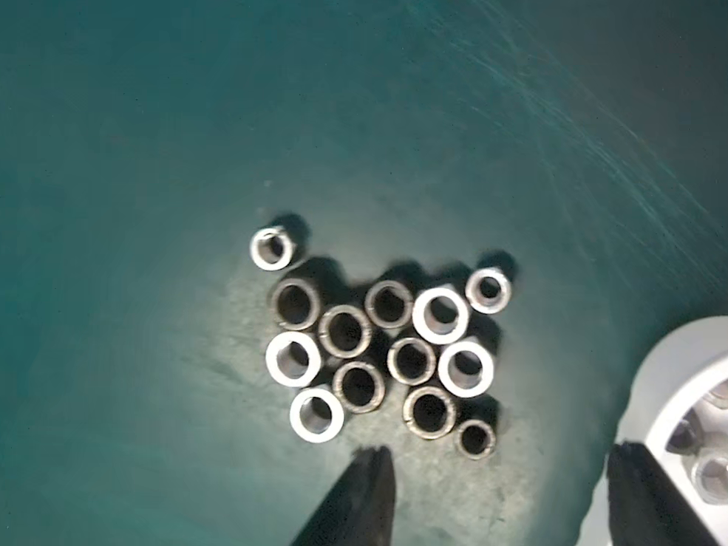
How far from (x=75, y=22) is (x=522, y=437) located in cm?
27.1

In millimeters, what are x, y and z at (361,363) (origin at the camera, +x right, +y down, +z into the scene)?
(1, 36, 228)

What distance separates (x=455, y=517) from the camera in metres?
0.24

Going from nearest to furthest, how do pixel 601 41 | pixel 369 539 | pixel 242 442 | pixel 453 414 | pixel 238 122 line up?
pixel 369 539, pixel 601 41, pixel 453 414, pixel 238 122, pixel 242 442

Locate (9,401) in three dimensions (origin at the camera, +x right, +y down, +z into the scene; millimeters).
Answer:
(-165, 55, 300)

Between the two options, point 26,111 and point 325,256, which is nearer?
point 325,256

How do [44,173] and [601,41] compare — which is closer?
[601,41]

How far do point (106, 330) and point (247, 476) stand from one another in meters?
0.09

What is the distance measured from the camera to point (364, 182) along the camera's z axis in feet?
0.75

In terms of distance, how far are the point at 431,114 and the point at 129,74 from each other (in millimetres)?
141

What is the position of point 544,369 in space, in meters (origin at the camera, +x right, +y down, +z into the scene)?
(0.082, 0.041, 0.218)

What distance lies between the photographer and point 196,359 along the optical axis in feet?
0.88

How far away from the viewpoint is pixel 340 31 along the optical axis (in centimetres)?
22.0

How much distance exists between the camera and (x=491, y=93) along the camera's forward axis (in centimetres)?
20.4

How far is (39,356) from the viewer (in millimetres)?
291

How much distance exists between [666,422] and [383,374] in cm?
12.2

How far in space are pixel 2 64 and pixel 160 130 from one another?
8.1 cm

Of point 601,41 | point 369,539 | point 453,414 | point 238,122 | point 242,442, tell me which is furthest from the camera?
point 242,442

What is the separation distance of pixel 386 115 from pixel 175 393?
16.0 centimetres

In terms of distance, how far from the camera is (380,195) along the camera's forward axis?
0.746 feet

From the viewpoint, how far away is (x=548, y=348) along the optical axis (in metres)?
0.21

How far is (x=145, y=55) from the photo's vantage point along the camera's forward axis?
0.818ft

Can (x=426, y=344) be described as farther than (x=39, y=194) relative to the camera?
No
